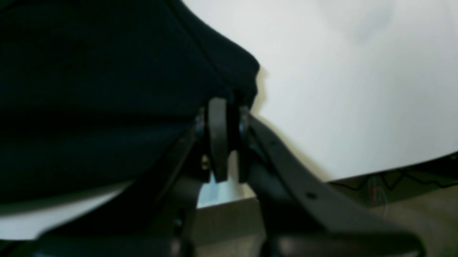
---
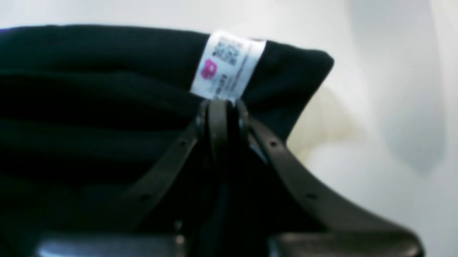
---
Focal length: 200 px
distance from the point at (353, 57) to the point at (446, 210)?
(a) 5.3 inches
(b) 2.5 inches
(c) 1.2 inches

(a)

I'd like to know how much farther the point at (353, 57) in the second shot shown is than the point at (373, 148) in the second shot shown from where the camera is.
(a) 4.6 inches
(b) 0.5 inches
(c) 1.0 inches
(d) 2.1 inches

(c)

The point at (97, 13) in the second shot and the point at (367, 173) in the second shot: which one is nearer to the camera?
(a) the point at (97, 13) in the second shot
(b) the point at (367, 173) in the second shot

(b)

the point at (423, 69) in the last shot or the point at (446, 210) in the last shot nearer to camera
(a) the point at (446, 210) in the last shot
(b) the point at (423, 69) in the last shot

(a)

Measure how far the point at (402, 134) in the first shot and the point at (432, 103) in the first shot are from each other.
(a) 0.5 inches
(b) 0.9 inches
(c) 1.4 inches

(c)

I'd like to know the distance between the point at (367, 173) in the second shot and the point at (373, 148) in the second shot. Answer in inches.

0.8 inches

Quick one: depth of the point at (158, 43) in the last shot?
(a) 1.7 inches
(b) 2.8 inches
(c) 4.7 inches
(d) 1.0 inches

(c)

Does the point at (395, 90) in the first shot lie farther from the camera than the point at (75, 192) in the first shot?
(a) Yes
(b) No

(a)

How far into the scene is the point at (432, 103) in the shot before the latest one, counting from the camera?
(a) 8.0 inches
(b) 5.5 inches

(b)

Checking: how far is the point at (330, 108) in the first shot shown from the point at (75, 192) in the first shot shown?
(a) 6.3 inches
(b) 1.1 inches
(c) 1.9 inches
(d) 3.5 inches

(a)

